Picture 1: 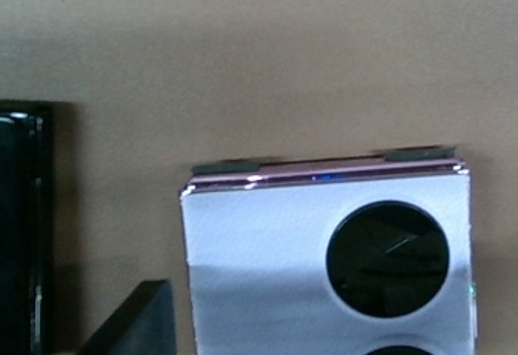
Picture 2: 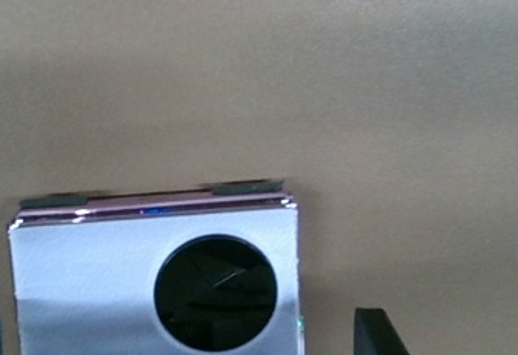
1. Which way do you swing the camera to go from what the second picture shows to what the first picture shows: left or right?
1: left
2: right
1
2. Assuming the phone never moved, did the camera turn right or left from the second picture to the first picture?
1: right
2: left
2
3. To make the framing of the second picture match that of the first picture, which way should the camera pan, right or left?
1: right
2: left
2
